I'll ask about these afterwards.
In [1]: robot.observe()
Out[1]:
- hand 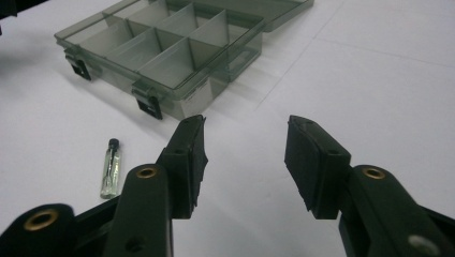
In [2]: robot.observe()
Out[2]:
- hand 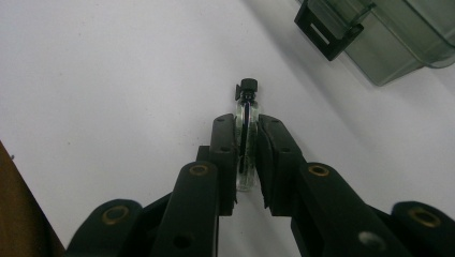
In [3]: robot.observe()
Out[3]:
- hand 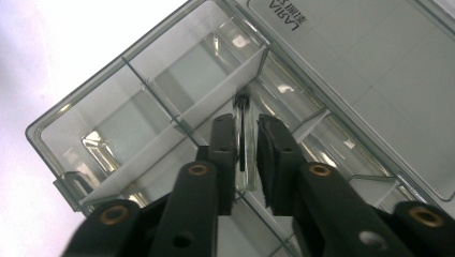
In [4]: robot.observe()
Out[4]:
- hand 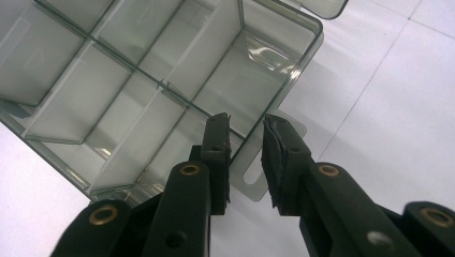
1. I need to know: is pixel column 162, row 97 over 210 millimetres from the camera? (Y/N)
N
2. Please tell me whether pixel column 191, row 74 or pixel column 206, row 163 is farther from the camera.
pixel column 191, row 74
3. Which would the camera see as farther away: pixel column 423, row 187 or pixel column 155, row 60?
pixel column 155, row 60
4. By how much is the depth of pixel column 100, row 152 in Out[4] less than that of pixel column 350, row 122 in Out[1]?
34 millimetres
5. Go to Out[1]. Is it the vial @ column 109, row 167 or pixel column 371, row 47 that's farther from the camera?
pixel column 371, row 47
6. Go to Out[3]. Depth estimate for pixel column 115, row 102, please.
approx. 157 millimetres
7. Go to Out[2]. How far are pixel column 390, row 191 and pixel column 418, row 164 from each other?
approx. 18 millimetres
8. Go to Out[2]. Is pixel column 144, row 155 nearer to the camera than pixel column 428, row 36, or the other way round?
pixel column 428, row 36
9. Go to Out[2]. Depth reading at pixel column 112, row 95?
approx. 118 millimetres
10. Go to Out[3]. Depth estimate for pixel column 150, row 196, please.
approx. 153 millimetres
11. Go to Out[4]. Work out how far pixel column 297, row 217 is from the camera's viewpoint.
approx. 134 millimetres
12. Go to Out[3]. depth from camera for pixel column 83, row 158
approx. 156 millimetres
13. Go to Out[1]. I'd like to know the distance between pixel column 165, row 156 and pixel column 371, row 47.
approx. 266 millimetres
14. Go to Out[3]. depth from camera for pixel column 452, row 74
approx. 162 millimetres
